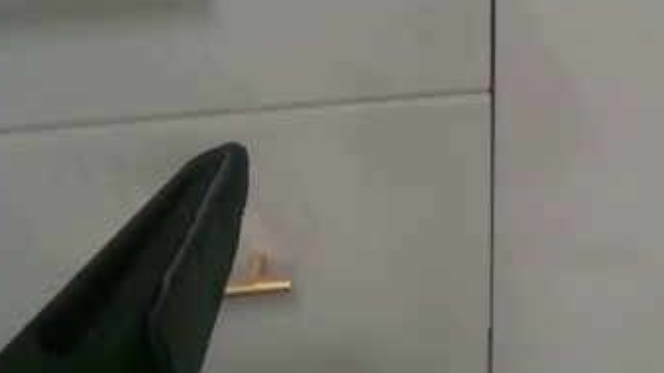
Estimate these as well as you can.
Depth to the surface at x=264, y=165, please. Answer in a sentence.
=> From the viewpoint of this photo, the surface at x=264, y=165 is 0.367 metres away.
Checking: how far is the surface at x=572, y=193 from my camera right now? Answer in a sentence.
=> In this image, the depth of the surface at x=572, y=193 is roughly 0.376 metres.
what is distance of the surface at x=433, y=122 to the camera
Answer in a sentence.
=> The camera is separated from the surface at x=433, y=122 by 0.342 metres.
